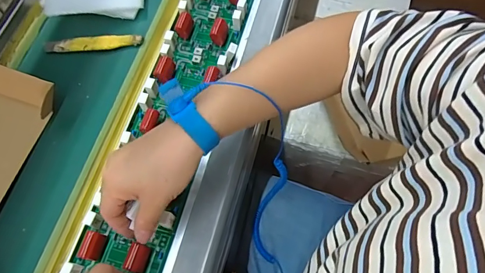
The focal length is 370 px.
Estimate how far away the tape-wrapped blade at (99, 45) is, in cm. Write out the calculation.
Opposite edges: (44, 47), (143, 40)
True size ~ 13.0 cm
Size in pixels = sqrt((143 - 44)**2 + (47 - 40)**2) = 99 px
Distance = focal length * true size / size in pixels = 370 * 13.0 / 99 = 48.6 cm
